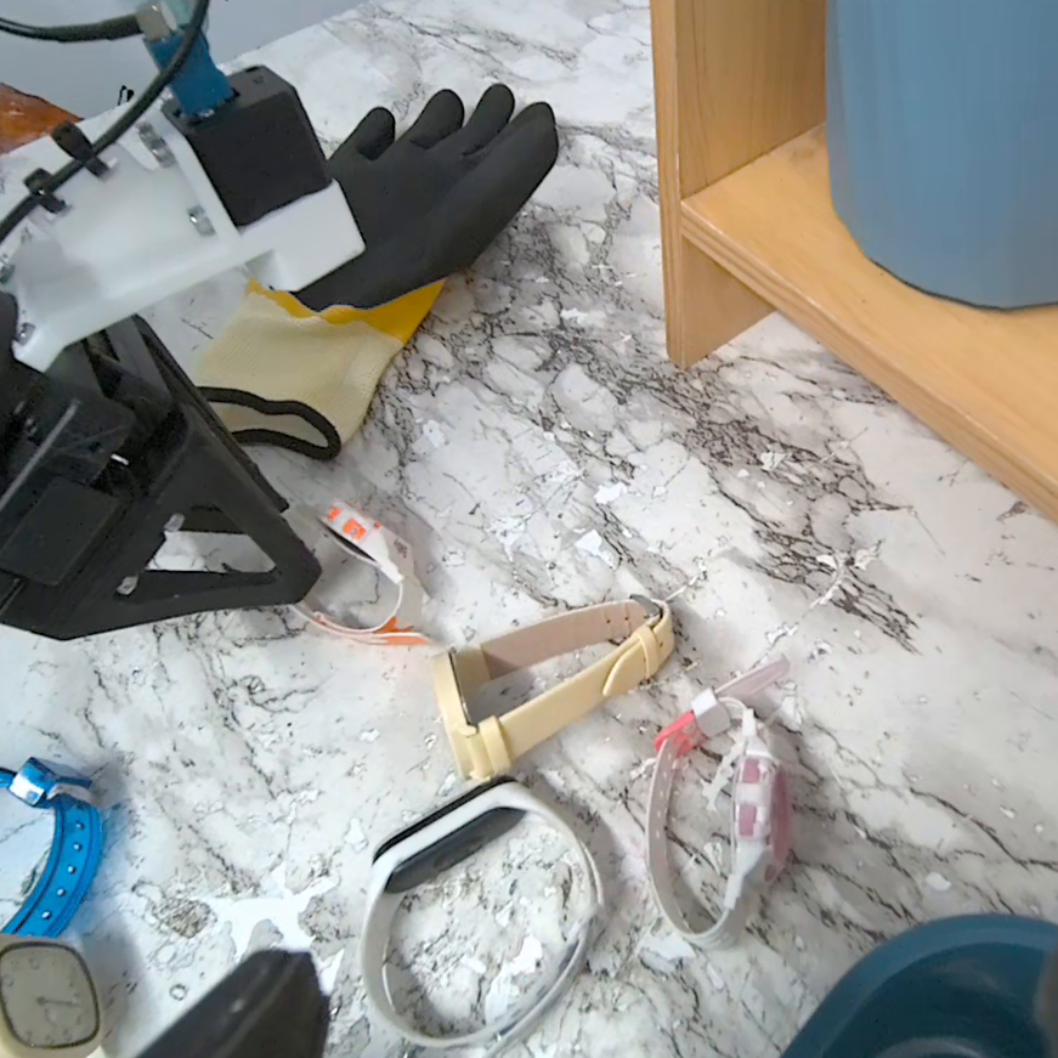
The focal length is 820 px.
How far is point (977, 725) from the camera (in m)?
0.266
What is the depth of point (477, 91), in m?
0.487
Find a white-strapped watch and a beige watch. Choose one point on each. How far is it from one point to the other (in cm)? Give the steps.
White-strapped watch: pixel (492, 808), depth ≈ 23.9 cm
Beige watch: pixel (22, 1016), depth ≈ 20.3 cm
Difference across the image ≈ 11.6 cm
Depth difference = 23.9 - 20.3 = 3.6 cm
Total distance = √(difference across the image² + depth difference²) = √(11.6² + 3.6²) = 12.1 cm
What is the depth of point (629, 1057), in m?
0.219
